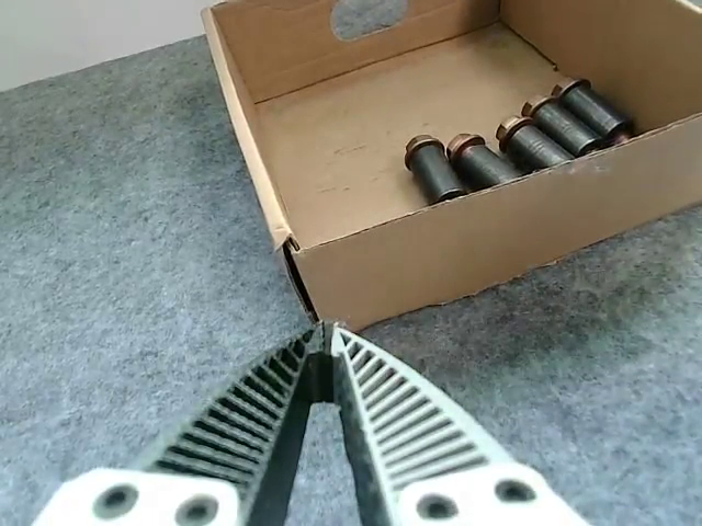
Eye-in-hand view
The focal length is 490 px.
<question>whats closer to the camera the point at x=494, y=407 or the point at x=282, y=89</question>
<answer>point at x=494, y=407</answer>
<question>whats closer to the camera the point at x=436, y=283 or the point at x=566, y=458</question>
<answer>point at x=566, y=458</answer>
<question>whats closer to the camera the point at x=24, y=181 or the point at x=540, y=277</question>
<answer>point at x=540, y=277</answer>
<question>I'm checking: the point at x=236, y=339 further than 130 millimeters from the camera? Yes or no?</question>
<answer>Yes</answer>
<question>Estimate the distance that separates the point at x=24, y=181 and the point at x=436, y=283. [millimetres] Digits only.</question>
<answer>272</answer>
